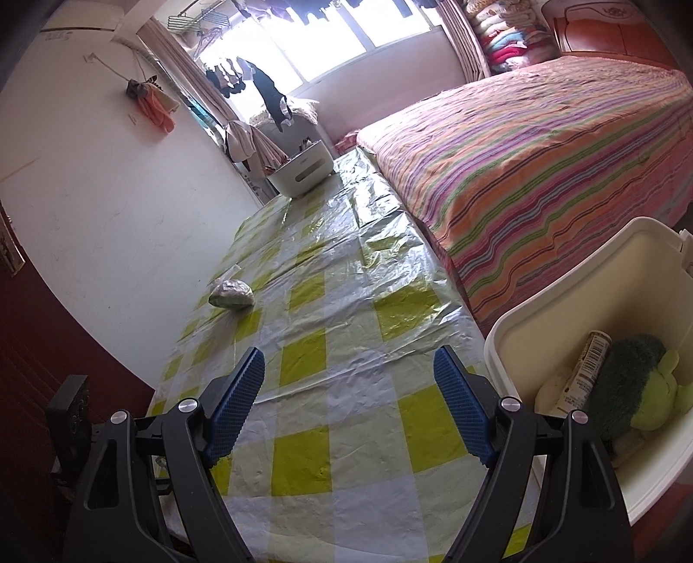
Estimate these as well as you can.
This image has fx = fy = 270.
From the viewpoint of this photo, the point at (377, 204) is 42 cm away.
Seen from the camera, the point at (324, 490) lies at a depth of 14 cm.
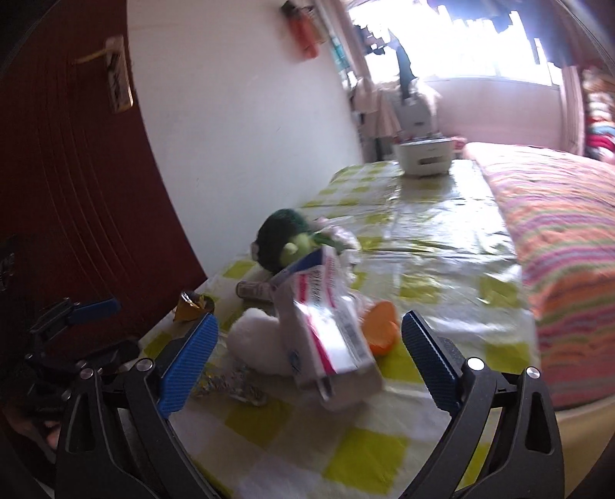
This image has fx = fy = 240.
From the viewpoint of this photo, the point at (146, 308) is 37 cm away.
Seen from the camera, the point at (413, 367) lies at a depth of 19 cm.
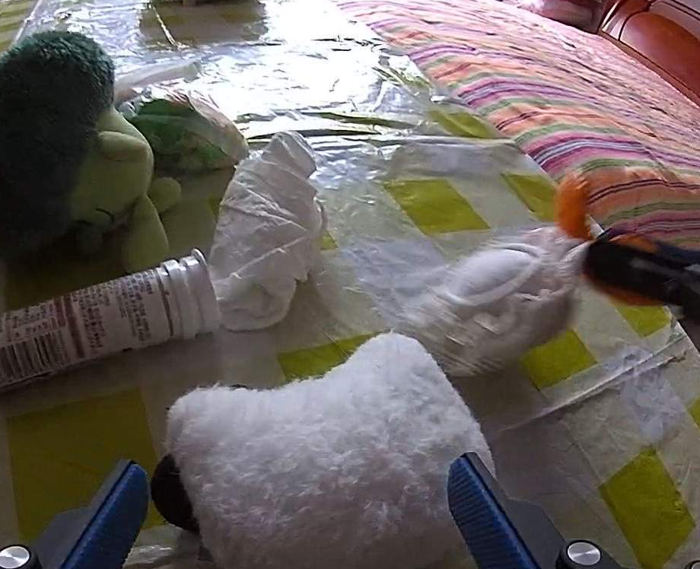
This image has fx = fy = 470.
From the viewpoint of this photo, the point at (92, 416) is 15 cm away.
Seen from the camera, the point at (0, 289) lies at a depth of 17 cm.
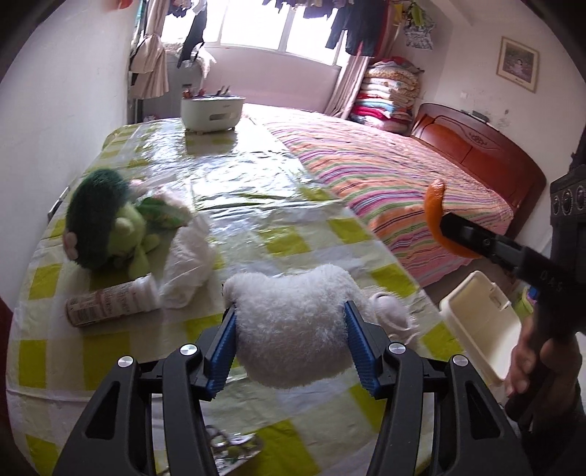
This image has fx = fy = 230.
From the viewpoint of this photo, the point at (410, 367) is 6 cm away.
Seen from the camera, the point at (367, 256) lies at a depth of 30 cm.
